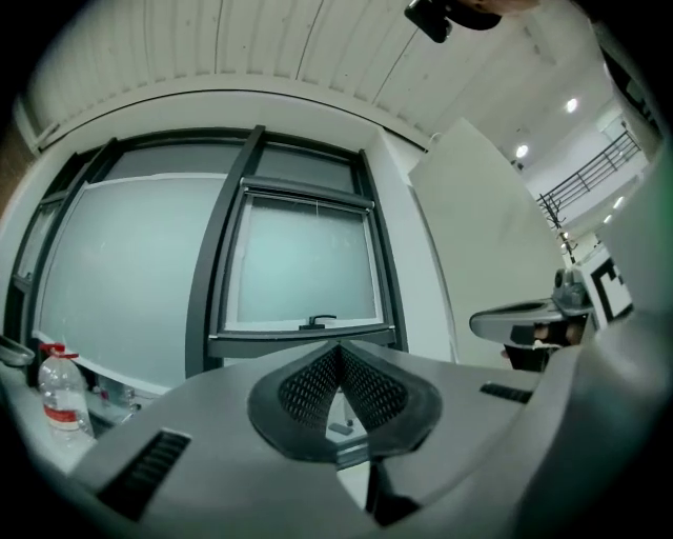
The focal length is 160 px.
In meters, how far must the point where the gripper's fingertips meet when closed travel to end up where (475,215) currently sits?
0.642

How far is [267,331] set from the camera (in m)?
0.605

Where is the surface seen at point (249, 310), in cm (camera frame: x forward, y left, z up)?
(65.0, 39.3, -19.3)

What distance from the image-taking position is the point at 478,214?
43.6 centimetres

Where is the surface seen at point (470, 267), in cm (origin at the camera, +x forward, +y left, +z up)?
(46.7, -47.6, -0.3)

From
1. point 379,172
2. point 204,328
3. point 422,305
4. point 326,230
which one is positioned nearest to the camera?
point 204,328

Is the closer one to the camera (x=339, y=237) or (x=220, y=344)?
(x=220, y=344)

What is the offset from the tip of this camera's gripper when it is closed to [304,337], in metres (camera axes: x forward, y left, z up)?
(0.517, 0.144, -0.242)

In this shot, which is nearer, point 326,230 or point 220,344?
point 220,344

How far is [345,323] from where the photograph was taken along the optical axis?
2.506 ft

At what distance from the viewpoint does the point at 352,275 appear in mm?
892

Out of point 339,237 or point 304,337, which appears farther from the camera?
point 339,237

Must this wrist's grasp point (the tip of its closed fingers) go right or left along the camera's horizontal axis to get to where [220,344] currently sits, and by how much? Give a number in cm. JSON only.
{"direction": "left", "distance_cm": 45.6}

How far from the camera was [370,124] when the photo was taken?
1.090 metres

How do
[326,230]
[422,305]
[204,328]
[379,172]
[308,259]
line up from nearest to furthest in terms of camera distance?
[204,328] < [422,305] < [308,259] < [326,230] < [379,172]

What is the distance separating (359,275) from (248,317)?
61.3cm

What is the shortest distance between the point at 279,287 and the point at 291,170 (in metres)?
0.983

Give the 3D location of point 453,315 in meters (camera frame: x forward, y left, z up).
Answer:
(0.511, -0.445, -0.183)

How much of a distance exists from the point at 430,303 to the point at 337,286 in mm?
463

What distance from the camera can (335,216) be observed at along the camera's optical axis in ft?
3.316

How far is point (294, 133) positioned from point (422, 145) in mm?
1284

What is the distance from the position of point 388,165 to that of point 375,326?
3.405 ft

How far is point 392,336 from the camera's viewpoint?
0.760 meters

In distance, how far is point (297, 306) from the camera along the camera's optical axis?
728 mm

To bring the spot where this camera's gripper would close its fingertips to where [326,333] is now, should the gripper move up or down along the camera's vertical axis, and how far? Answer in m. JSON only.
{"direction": "down", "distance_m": 0.237}

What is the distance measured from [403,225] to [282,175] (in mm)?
963

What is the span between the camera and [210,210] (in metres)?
0.713
